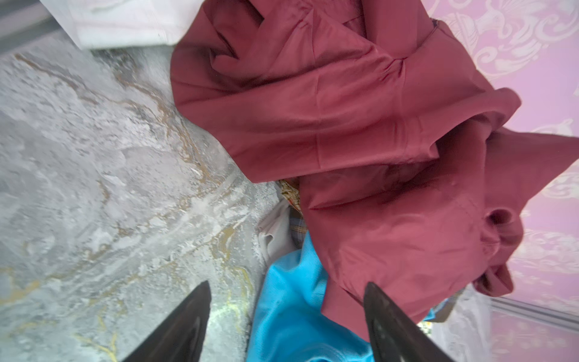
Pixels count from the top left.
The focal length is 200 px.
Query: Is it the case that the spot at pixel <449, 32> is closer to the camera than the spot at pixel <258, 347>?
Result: no
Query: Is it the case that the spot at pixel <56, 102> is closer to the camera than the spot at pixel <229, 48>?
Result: yes
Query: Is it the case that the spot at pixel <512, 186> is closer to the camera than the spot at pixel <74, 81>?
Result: no
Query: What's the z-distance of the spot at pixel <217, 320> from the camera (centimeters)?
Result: 18.6
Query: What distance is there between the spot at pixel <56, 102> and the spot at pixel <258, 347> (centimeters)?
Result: 24.3
